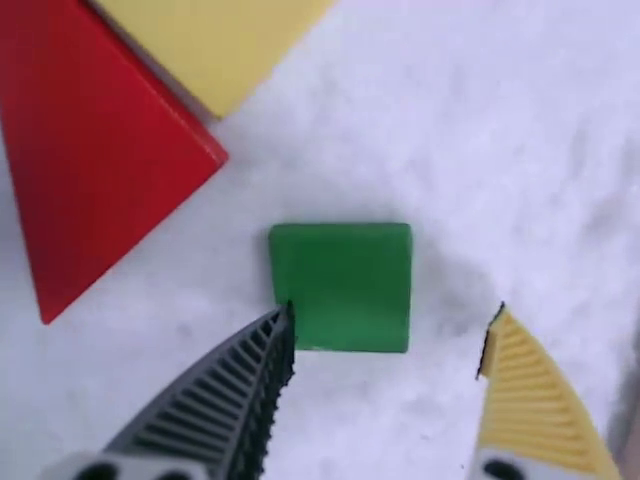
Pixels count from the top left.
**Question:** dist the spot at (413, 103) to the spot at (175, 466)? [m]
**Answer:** approximately 0.088 metres

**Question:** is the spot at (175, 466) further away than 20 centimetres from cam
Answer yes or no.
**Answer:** no

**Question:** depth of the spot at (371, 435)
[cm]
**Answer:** approximately 14.7 centimetres

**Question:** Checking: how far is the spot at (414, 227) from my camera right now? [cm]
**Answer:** approximately 11.8 centimetres

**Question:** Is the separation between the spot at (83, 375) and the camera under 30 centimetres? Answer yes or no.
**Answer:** yes

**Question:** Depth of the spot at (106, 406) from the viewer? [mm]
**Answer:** approximately 143 millimetres

